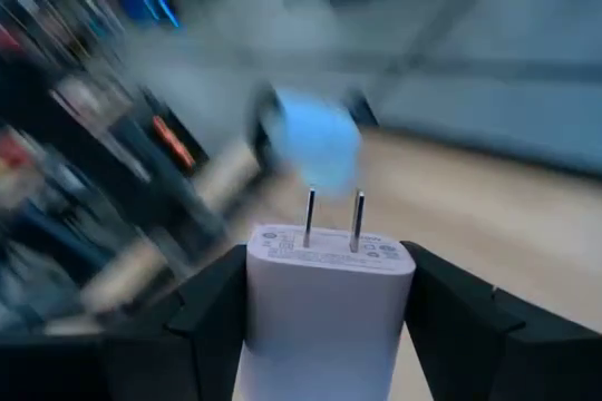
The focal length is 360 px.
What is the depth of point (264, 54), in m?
3.532
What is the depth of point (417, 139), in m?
0.612
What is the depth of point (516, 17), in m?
2.090
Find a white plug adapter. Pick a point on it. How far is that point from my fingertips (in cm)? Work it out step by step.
Where the fingertips would meet: at (328, 260), depth ≈ 10.9 cm
White plug adapter: at (330, 276), depth ≈ 8.4 cm
Ahead = object depth - fingertip depth = 8.4 - 10.9 = -2.5 cm
Right of the fingertips ≈ -0.2 cm
Down from the fingertips ≈ 0.0 cm
Distance = √(ahead² + right² + down²) = √((-2.5)² + (-0.2)² + 0.0²) = 2.5 cm
